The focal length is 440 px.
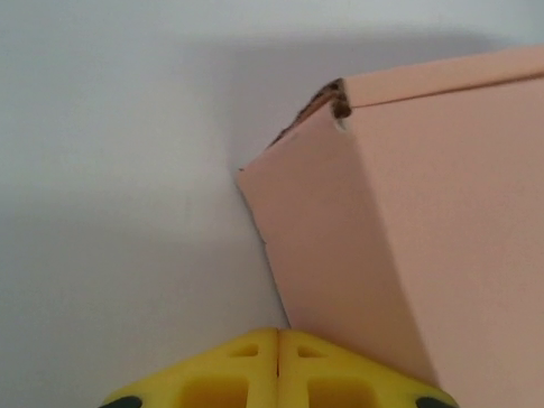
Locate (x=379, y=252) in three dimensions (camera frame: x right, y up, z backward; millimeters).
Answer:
(17, -8, -70)

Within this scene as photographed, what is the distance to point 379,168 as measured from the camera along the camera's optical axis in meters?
0.069

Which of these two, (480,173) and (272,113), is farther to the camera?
(272,113)

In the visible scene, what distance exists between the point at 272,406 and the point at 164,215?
0.047 metres

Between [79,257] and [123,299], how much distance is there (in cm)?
1.2

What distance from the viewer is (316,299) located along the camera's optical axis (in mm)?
87

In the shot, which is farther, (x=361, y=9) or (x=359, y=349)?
(x=361, y=9)

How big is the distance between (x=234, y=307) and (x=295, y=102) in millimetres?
56

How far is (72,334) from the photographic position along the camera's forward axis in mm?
82

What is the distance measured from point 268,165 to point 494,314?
0.159 feet

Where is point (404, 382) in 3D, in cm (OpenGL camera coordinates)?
(2.1, -2.8, -6.9)

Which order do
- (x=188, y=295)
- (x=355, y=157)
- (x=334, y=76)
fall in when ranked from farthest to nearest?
(x=334, y=76) > (x=188, y=295) > (x=355, y=157)

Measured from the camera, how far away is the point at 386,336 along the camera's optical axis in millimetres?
74

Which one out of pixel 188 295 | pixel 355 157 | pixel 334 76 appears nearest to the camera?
pixel 355 157

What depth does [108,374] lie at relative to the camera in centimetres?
8.3

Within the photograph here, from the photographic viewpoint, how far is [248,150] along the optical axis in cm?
10.7

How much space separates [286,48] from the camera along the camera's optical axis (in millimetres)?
120

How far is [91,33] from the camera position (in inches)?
3.84

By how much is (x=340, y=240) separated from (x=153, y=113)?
0.171 feet

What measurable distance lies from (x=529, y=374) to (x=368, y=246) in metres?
0.036

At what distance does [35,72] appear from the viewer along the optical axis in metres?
0.090

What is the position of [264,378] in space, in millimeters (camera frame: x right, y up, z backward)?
(-1, -28, -71)

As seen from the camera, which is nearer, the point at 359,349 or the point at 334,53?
the point at 359,349
